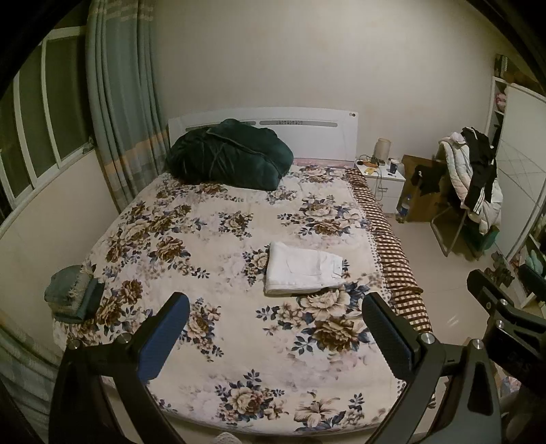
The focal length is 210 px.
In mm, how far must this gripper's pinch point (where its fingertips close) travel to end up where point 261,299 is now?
636

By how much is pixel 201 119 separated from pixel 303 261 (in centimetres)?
159.7

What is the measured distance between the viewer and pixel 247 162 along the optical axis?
1.31m

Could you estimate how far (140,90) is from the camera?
1157 millimetres

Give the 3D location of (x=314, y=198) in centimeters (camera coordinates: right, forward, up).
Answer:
(24.3, 124.6, 20.2)

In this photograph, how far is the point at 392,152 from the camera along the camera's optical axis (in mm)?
1746

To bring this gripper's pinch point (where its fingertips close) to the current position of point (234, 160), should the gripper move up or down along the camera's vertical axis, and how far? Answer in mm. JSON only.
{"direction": "up", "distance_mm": 507}

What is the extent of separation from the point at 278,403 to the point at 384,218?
105.8 centimetres

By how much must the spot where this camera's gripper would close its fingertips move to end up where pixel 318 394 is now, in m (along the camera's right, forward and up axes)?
(0.131, 0.343, -0.447)

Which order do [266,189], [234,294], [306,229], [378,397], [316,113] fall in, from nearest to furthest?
[378,397], [234,294], [306,229], [266,189], [316,113]

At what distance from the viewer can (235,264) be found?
0.86 m

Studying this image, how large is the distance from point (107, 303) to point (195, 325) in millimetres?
457

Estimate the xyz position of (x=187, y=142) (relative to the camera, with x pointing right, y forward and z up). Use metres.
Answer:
(-0.663, 1.396, 0.681)

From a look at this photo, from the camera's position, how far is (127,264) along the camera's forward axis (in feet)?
2.72

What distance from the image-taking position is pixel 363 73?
4.249ft

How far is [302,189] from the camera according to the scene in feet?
4.36

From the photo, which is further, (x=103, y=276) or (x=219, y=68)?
(x=219, y=68)

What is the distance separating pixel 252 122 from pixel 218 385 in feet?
5.92

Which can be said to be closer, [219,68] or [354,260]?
[354,260]

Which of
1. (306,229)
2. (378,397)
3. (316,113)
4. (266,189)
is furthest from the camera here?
(316,113)

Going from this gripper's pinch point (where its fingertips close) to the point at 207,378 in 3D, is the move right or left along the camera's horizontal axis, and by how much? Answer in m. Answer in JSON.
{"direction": "left", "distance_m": 0.210}

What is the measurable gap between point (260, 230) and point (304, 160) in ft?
3.19

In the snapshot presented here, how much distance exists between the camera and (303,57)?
1.27m

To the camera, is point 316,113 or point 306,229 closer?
point 306,229

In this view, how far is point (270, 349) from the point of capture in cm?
58.9

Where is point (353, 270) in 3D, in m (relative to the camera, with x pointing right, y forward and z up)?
(0.321, 0.802, -0.158)

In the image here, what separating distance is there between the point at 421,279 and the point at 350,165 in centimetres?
111.9
